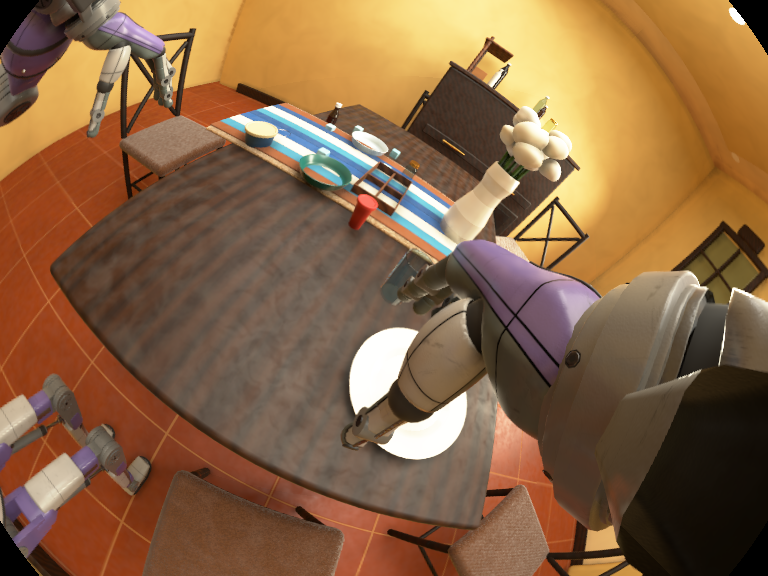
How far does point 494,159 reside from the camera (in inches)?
72.24

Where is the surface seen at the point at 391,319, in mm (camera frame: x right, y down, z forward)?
(16, 66, 568)

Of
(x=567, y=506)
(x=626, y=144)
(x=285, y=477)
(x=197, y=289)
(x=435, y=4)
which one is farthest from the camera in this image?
(x=626, y=144)

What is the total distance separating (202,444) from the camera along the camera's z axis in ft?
2.525

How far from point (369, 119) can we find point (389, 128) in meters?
0.124

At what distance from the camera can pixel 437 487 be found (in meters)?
0.390

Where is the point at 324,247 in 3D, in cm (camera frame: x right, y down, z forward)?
(-13.3, -9.1, 59.1)

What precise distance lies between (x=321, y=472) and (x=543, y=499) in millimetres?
2026

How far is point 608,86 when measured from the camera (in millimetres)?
1405

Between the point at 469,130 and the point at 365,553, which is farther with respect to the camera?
the point at 469,130

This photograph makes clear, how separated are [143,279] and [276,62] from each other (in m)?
3.244

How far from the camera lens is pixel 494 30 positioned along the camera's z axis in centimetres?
149.5

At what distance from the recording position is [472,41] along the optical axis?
5.382ft

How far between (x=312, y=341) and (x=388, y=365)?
0.486 ft

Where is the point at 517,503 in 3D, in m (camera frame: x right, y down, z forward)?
(0.521, 0.841, 0.728)

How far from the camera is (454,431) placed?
0.458 m

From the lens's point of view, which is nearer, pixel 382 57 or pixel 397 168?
pixel 397 168

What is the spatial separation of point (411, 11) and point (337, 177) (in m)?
2.414

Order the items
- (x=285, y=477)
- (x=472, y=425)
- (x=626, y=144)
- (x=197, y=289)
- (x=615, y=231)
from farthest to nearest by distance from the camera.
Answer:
(x=615, y=231)
(x=626, y=144)
(x=472, y=425)
(x=197, y=289)
(x=285, y=477)

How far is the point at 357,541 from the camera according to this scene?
2.616ft

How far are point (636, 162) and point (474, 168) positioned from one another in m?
1.981

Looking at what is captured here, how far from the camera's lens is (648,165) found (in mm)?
1678

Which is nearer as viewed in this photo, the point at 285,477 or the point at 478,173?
the point at 285,477
